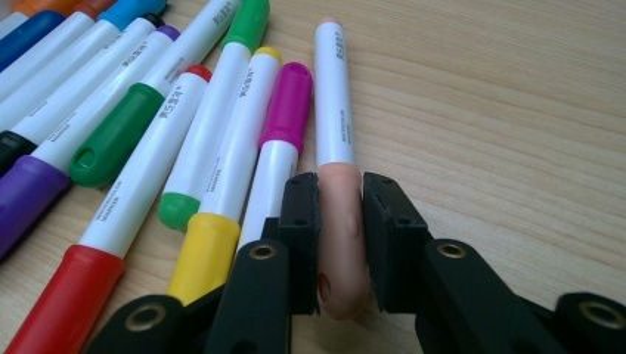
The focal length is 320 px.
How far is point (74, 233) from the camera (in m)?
0.12
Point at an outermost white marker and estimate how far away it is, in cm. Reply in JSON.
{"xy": [332, 103], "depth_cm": 11.6}
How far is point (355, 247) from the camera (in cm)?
8.3
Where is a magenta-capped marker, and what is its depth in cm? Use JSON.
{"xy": [285, 111], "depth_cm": 13.3}
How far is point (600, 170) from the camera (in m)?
0.13
